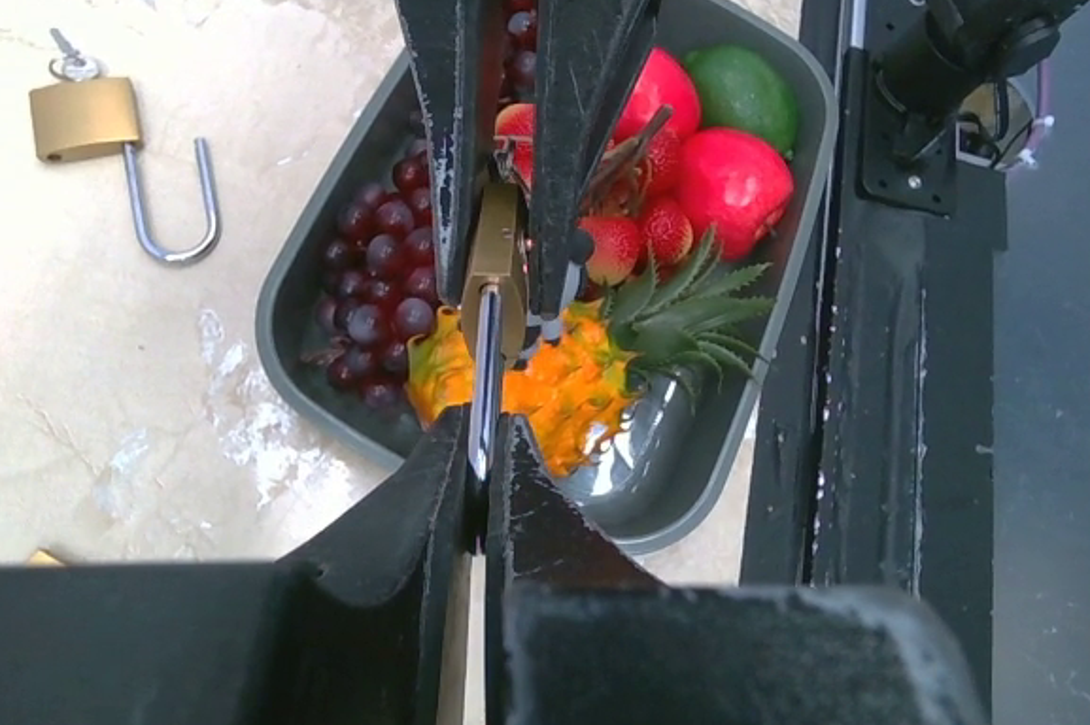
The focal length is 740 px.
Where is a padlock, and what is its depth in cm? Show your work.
Position in the image: (84, 119)
Edges: (79, 81), (91, 157)
Size in the image = √((91 − 79)² + (157 − 81)²) = 77 px
Real size ≈ 4.8 cm
Distance = focal length × real size ÷ size in the image = 740 × 4.8 ÷ 77 = 46.1 cm
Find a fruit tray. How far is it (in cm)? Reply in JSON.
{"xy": [650, 489], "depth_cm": 41.4}
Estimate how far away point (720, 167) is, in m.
0.418
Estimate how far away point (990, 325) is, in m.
0.487
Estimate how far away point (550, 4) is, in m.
0.124
